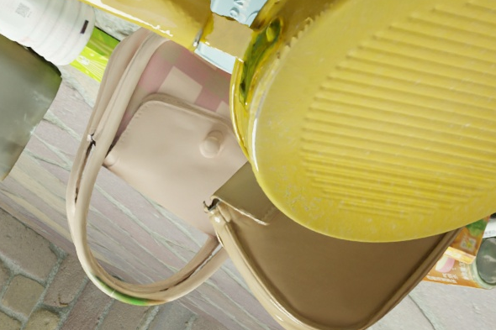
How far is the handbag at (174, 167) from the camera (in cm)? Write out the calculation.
Edges: (176, 43), (128, 304)
Real span ~ 23.4 cm
Apparent span = sqrt((176 - 128)**2 + (304 - 43)**2) = 265 px
Focal length ~ 770 px
Depth = focal length * real span / apparent span = 770 * 23.4 / 265 = 68.0 cm
